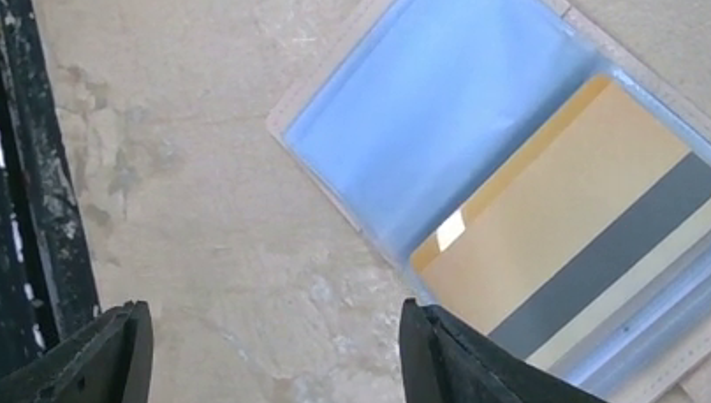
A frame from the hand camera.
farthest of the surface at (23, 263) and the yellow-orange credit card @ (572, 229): the surface at (23, 263)
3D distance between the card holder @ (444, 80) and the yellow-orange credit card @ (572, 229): 63 millimeters
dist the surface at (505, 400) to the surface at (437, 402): 23 millimeters
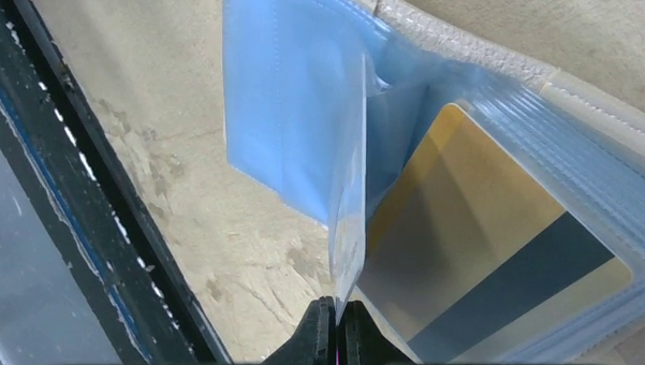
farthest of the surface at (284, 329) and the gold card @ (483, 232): the surface at (284, 329)
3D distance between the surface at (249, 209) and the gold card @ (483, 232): 123 millimeters
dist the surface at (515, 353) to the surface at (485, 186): 49 millimeters
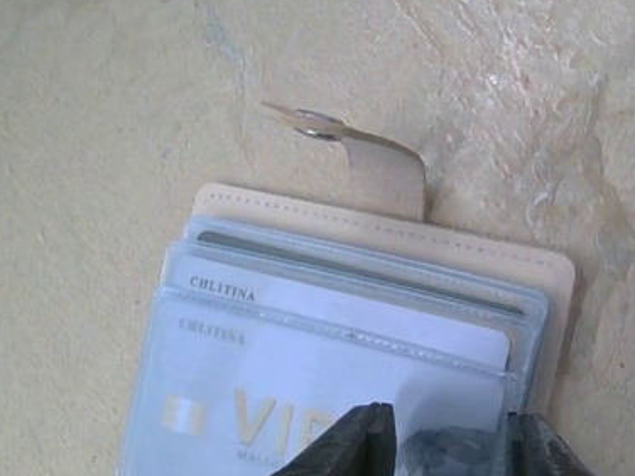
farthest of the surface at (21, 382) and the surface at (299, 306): the surface at (21, 382)
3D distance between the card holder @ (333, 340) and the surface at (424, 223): 37 millimeters
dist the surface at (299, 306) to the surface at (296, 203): 32 millimeters
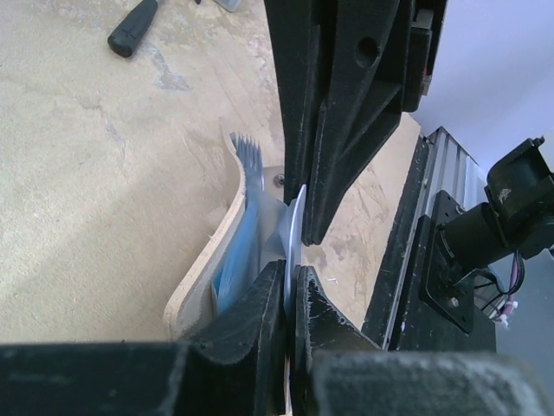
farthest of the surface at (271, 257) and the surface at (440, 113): the surface at (440, 113)
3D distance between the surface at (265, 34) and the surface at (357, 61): 370 millimeters
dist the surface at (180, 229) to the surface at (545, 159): 321 millimeters
